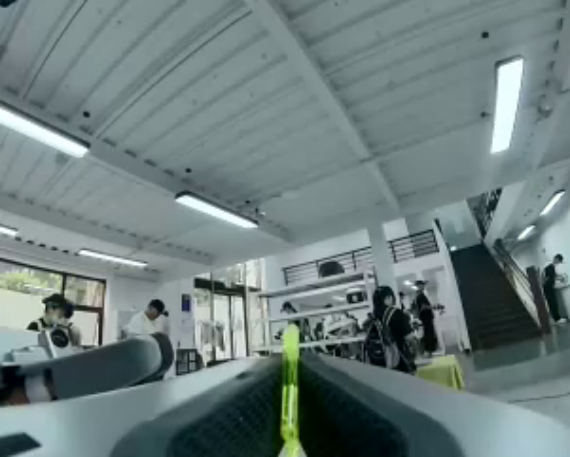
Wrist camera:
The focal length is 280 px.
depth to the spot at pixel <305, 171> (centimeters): 335
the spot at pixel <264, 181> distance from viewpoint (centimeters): 347
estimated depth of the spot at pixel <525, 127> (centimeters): 268
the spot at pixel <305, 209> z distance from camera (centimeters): 436
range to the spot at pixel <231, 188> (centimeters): 356
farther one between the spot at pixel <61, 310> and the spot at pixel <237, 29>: spot at pixel <61, 310>
